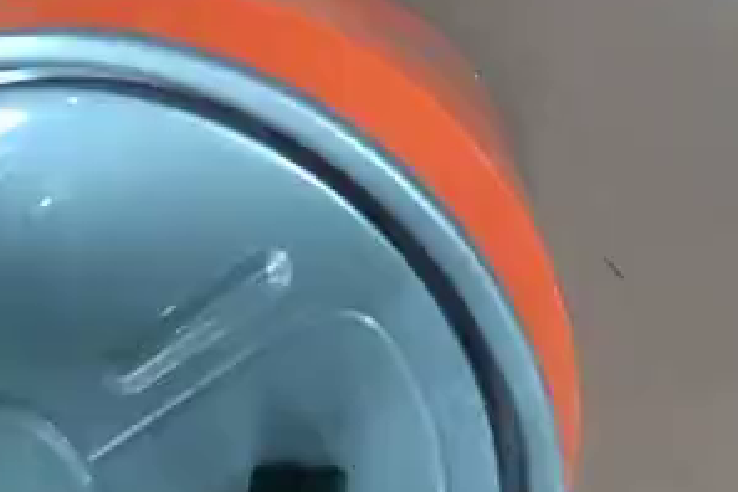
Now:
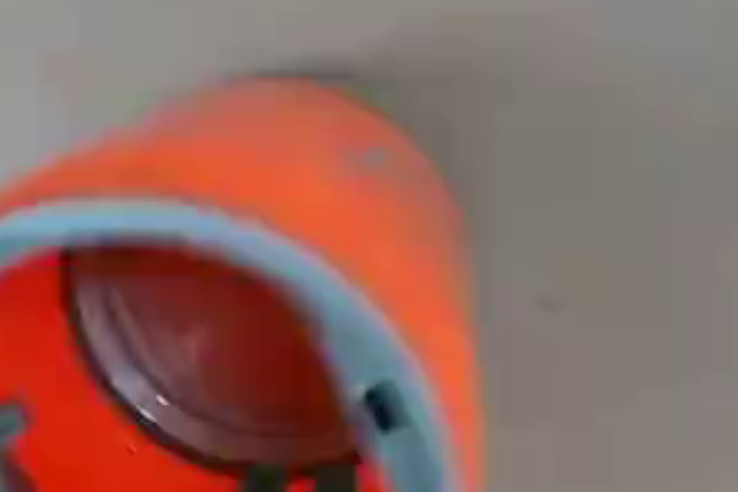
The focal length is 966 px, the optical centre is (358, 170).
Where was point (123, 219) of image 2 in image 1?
moved
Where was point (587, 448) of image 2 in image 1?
[657, 441]
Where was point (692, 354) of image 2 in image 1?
out of view
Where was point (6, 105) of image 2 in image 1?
out of view
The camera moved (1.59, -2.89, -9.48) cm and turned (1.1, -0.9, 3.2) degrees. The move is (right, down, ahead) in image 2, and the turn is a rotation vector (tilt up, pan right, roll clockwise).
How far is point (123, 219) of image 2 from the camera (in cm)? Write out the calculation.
In image 1: it moved, so can't triangulate
Estimated depth ≈ 16.8 cm
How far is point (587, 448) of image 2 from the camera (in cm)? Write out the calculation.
In image 1: (657, 441)
Lens distortion: small
Corrected for the turn = (657, 441) rotated by (-1.1, 0.9, -3.2) degrees = (691, 445)
Shift in x = 691 − 587 = 104 px
Pixels from centre = 691 − 358 = 333 px
Depth = (focal length × move right − pixels from centre × move ahead) ÷ shift = (966 × 1.59 − 333 × (-9.48)) ÷ 104 = (1535.94 − (-3156.84)) ÷ 104 = 4692.78 ÷ 104 = 45.1 cm
